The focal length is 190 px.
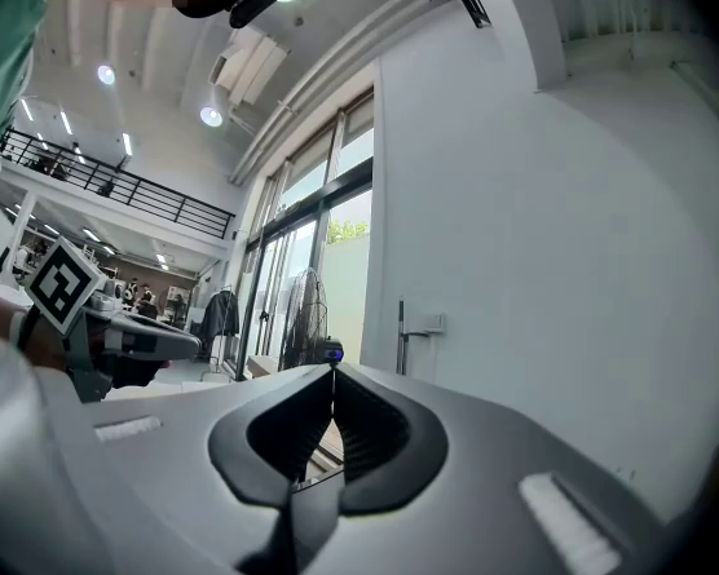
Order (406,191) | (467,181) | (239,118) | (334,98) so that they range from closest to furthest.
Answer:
(467,181)
(406,191)
(334,98)
(239,118)

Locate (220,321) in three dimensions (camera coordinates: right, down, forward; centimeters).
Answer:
(-202.3, 54.0, 245.9)

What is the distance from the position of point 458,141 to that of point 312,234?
1.663m

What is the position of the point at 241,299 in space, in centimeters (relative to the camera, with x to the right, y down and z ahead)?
(-208.5, 24.2, 310.2)

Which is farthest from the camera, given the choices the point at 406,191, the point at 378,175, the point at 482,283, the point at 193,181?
the point at 193,181

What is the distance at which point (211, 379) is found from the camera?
2.246 metres

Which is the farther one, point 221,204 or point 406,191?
point 221,204

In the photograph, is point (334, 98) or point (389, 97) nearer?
point (389, 97)

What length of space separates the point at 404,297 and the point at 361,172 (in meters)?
1.348

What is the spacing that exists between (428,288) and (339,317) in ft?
2.940

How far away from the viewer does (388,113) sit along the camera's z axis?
48.46 inches

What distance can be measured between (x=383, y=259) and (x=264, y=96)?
3.852m

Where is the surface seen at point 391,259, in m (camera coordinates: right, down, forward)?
(0.165, -0.146, 1.005)

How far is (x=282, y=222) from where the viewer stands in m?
2.445

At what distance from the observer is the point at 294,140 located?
110.35 inches

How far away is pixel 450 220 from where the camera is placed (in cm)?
82.7

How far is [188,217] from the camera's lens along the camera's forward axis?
316.4 centimetres

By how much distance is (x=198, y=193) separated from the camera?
3240mm

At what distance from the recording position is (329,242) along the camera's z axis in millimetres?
1899

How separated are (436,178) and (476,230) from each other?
0.368 m

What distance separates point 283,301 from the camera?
2140 mm

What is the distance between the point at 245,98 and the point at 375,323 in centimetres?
431.7

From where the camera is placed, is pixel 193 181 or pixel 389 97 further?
pixel 193 181
